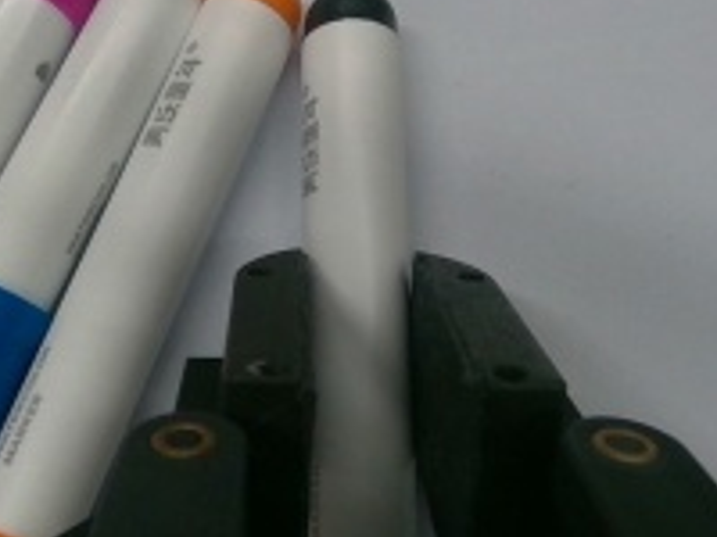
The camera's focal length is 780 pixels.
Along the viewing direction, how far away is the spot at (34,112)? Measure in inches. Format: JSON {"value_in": 4.5}
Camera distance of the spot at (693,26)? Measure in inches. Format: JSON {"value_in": 5.6}
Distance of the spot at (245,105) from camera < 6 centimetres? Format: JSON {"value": false}
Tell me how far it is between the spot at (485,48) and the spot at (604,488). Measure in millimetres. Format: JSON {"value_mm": 90}
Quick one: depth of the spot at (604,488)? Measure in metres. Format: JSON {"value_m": 0.063}
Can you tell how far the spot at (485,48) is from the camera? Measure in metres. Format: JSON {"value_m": 0.135}
